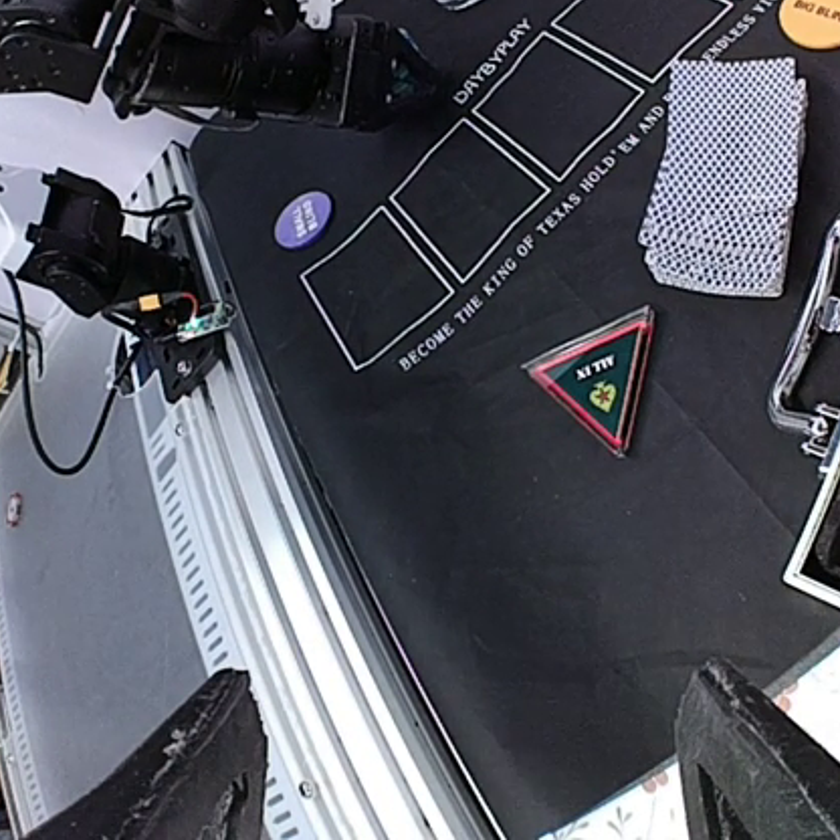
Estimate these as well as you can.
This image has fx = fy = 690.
### How far forward until the jaws are level with the red triangle marker at (594, 374) (cm)? Spell it out.
twenty-two centimetres

### In which direction and by how much should the end effector translate sideways to align with the red triangle marker at (594, 374) (cm)? Spell it out.
right six centimetres

